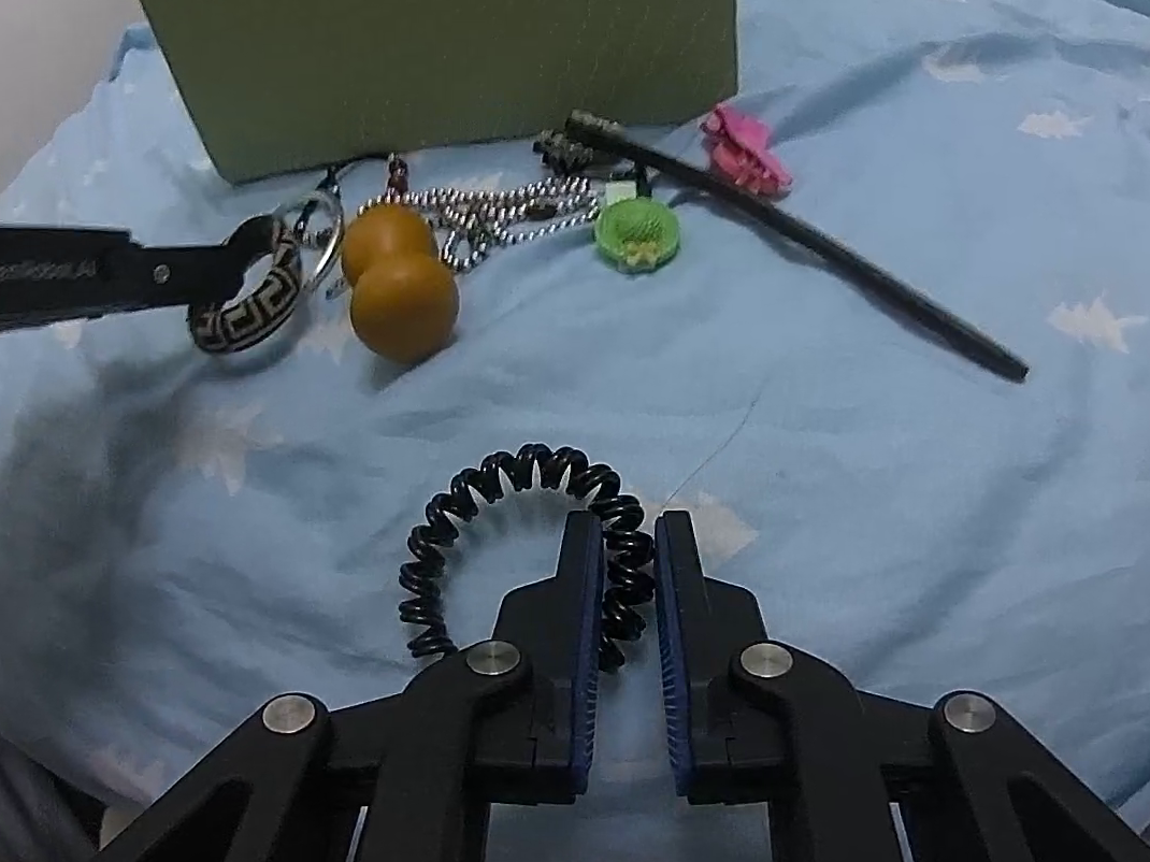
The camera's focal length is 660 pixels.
<question>From what you can see, is the small green charm narrow enough to fit between fingers opened to 1 cm? Return a boolean.</question>
<answer>false</answer>
<question>What camera-frame translation would place the small green charm at (633, 232) exactly where the long black hair stick at (585, 130) is (left/right, up/down, forward/back)?</question>
<answer>left: 1.6 cm, up: 4.6 cm and forward: 4.0 cm</answer>
